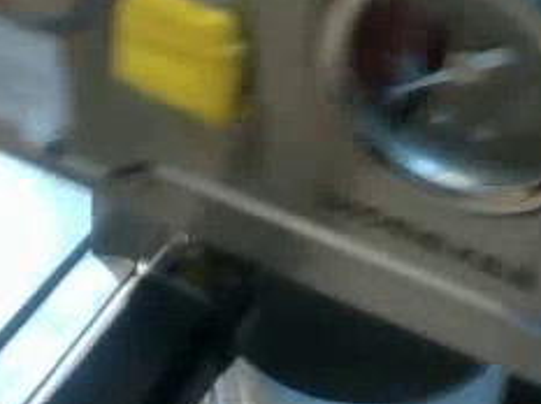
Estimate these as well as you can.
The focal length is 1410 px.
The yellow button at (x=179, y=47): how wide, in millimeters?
23 mm.
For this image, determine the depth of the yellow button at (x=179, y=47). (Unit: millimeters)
222 mm.
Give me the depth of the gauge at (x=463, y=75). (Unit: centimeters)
20.9 cm.
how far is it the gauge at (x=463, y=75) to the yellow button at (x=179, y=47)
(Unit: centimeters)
4.6 cm.
